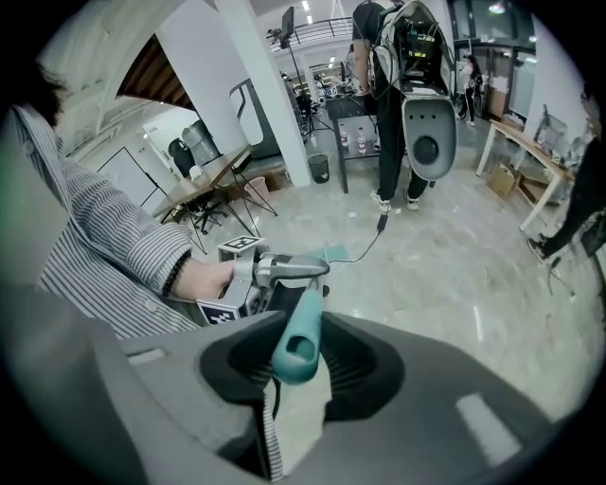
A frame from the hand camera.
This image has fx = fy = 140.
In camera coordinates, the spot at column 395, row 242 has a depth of 94.8 centimetres.
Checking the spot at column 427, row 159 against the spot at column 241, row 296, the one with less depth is the spot at column 241, row 296.
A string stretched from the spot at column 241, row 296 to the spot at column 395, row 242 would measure 108.5 centimetres.
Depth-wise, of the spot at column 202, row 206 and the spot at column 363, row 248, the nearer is the spot at column 363, row 248.
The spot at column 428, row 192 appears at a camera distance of 110.4 centimetres.
